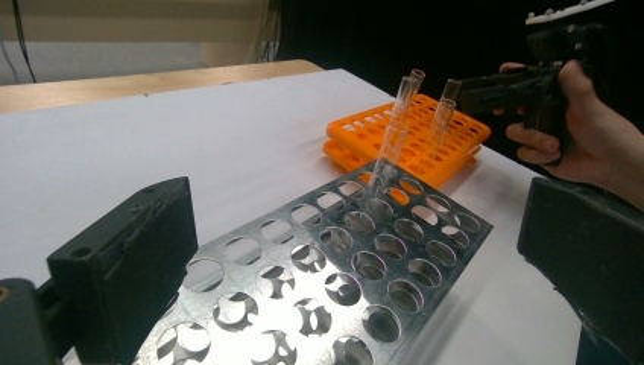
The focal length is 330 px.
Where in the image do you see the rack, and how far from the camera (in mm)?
(304, 266), 168 mm

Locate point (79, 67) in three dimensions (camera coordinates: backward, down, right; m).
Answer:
(-1.565, -0.550, -1.160)

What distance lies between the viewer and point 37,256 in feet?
0.696

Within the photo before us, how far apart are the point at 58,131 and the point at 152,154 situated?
0.295 ft

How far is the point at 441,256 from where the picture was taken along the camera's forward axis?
200 mm

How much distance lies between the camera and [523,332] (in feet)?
0.857

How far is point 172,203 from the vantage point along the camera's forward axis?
0.249ft

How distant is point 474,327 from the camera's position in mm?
253

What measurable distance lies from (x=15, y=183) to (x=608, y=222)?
0.350 m

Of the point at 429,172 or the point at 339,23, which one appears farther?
the point at 339,23

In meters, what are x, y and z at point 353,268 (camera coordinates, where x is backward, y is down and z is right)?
(-0.174, 0.045, 0.017)

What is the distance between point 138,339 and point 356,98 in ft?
1.790

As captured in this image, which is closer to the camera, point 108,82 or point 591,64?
point 591,64

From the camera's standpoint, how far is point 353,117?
0.386m

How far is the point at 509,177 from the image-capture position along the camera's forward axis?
0.474 metres

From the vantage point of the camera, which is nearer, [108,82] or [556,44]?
[556,44]

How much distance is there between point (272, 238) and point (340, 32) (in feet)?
4.571

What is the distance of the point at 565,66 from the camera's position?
1.058ft
